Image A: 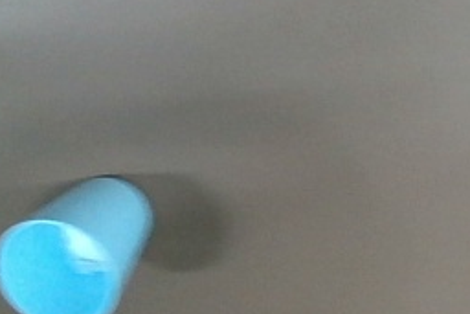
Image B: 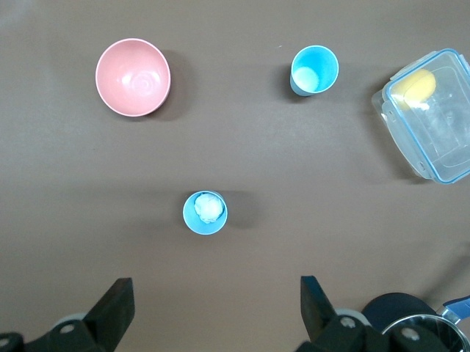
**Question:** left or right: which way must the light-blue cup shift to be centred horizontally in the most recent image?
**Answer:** Left

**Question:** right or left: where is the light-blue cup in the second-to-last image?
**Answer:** Left

